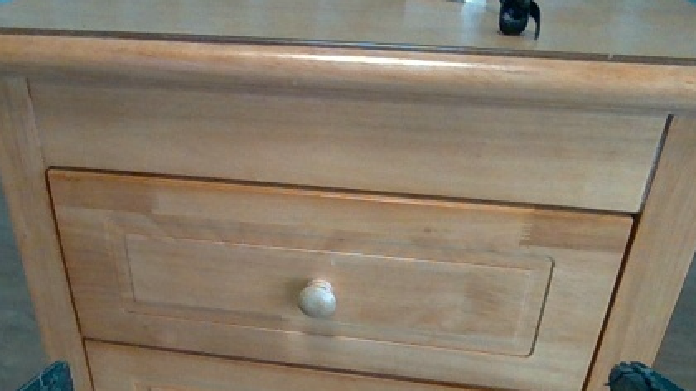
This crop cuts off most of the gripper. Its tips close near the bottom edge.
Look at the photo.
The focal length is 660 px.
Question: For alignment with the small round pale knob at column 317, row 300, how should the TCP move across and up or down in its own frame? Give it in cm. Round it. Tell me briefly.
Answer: You'd move 2 centimetres to the right and 18 centimetres down.

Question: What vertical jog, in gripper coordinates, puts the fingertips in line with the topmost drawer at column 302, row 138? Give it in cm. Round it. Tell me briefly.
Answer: Go 8 centimetres down.

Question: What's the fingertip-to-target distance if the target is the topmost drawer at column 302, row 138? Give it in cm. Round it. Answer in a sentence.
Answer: From the fingertips, the distance to the topmost drawer comes to 31 centimetres.

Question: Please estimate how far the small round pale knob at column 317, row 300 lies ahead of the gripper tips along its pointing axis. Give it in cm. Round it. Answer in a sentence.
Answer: In the gripper's forward direction, the gap from the tips to the small round pale knob at column 317, row 300 measures 27 centimetres.

